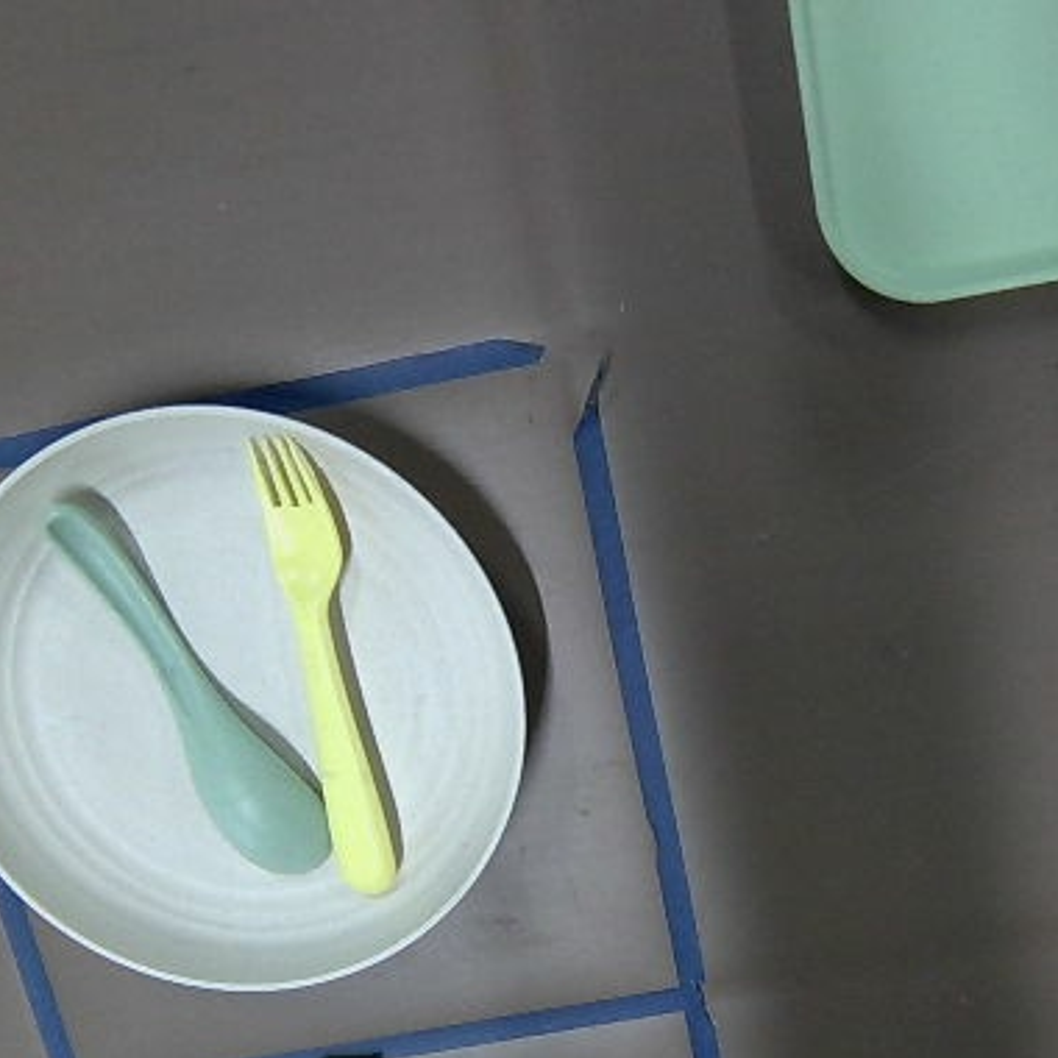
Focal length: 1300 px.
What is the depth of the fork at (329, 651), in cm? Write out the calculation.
Physical size ≈ 16.2 cm
Endpoints: (283, 435), (381, 892)
Size in pixels = √((381 - 283)² + (892 - 435)²) = 467 px
Distance from the camera = focal length × physical size / size in pixels = 1300 × 16.2 / 467 = 45.1 cm
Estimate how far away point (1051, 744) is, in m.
0.461
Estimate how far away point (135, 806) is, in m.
0.468
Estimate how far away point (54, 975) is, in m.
0.489
